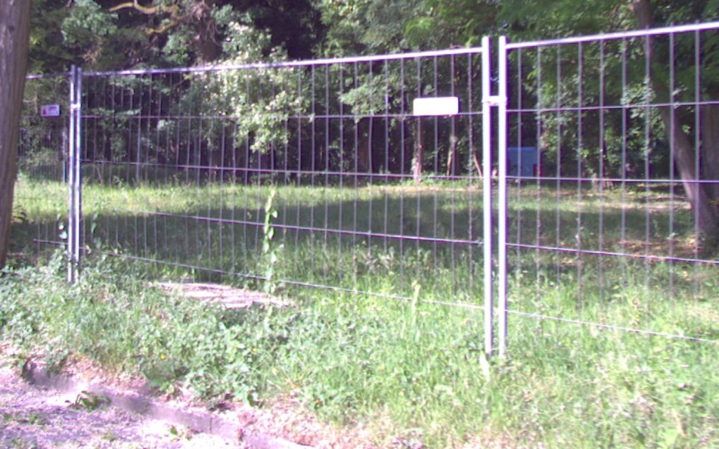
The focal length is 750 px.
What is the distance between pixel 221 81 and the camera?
24.6 meters

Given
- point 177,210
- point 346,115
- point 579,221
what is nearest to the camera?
point 579,221

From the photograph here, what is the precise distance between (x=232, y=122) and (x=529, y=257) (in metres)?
16.7

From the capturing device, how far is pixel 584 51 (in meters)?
11.2

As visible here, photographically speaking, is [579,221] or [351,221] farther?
[579,221]

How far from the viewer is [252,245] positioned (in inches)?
348

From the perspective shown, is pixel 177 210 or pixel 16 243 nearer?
pixel 16 243

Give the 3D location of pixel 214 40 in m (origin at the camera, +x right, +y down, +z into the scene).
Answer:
(-5.50, -6.75, 27.59)

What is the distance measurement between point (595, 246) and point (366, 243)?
9.27 ft

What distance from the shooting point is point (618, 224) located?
45.5 ft

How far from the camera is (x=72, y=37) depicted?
27.7 meters

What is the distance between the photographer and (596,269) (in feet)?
26.9

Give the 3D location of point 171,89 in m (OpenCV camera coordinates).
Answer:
(-7.68, -5.30, 29.67)

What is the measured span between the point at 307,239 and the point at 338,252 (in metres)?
1.77

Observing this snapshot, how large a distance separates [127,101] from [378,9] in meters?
14.5

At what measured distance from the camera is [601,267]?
8513mm

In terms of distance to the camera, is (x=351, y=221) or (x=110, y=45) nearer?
(x=110, y=45)

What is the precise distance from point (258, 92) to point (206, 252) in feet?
58.5

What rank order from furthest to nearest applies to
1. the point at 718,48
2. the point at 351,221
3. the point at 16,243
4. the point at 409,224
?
the point at 351,221
the point at 409,224
the point at 718,48
the point at 16,243

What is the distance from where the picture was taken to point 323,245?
9033mm

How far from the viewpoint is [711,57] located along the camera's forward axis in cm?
964

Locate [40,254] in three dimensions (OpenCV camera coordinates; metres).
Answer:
(-3.96, 0.38, 9.00)

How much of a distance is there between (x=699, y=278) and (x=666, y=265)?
16.5 inches
